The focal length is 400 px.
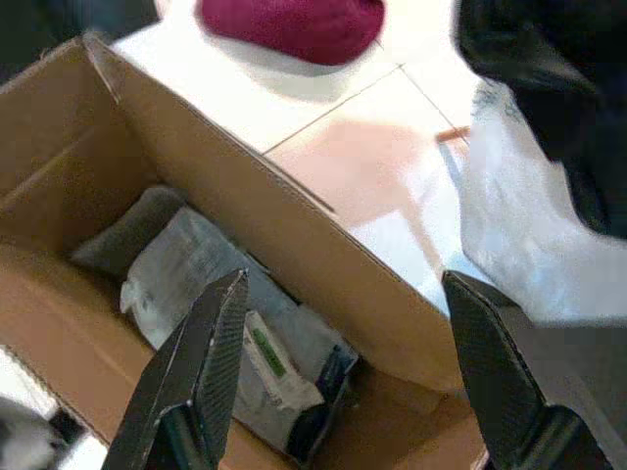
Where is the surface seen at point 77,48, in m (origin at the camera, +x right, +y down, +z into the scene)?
(-0.174, -0.133, 0.288)

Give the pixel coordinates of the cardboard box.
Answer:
(294, 246)

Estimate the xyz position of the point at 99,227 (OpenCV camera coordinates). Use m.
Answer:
(-0.252, -0.004, 0.460)

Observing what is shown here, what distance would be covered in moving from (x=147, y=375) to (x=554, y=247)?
0.450 metres

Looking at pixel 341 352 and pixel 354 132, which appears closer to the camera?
pixel 341 352

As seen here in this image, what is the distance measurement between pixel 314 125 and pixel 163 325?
0.502 m

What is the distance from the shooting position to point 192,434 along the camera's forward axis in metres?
0.070

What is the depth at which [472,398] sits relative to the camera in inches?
3.81

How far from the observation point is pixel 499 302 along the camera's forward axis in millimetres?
90

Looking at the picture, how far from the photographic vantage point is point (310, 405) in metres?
0.458

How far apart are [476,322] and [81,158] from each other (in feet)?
1.247

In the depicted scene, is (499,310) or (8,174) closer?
(499,310)

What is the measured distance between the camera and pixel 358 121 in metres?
0.796

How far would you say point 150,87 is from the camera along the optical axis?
0.288 meters

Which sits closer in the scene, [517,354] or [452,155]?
[517,354]

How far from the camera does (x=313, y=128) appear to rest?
0.785m

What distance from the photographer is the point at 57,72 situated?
0.946 ft

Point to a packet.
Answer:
(264,354)

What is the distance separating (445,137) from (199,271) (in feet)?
1.851
